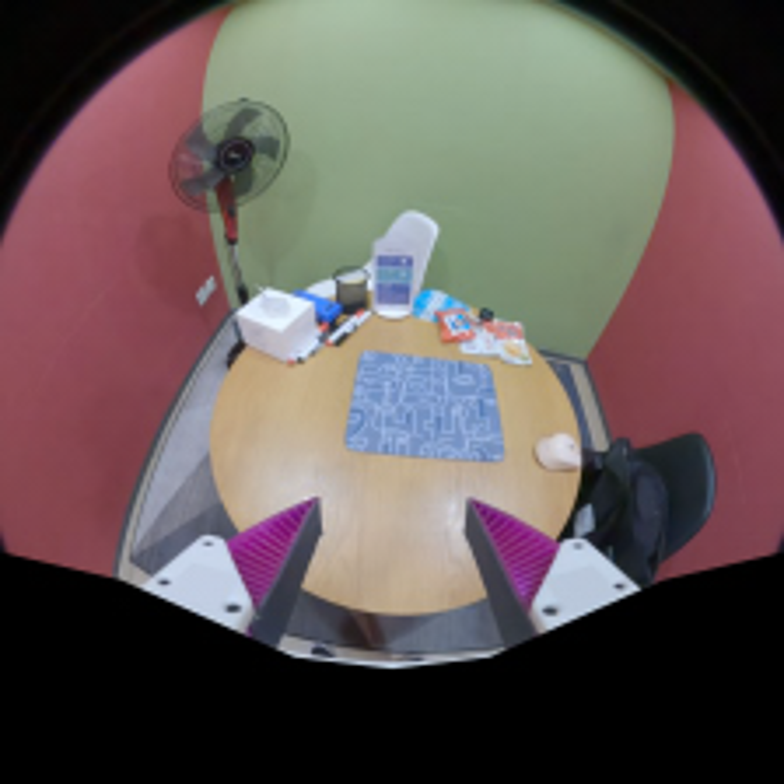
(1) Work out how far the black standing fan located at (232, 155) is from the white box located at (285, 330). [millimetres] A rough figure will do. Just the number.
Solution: 689
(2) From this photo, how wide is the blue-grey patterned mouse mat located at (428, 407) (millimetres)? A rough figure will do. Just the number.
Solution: 300
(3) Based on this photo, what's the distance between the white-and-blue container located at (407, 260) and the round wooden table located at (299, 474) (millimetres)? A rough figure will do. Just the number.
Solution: 517
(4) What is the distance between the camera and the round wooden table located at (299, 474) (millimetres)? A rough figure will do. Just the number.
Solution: 492
